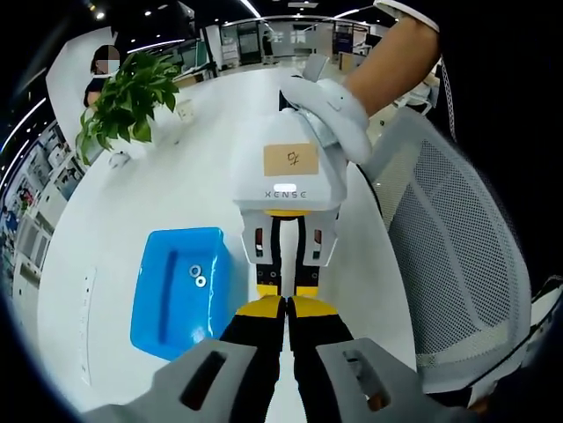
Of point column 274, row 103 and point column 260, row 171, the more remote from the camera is point column 274, row 103.
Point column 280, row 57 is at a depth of 419.4 cm.
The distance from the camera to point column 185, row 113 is 54.2 cm.
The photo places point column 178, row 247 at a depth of 24.3 cm.
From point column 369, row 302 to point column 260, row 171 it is 21.2 cm.
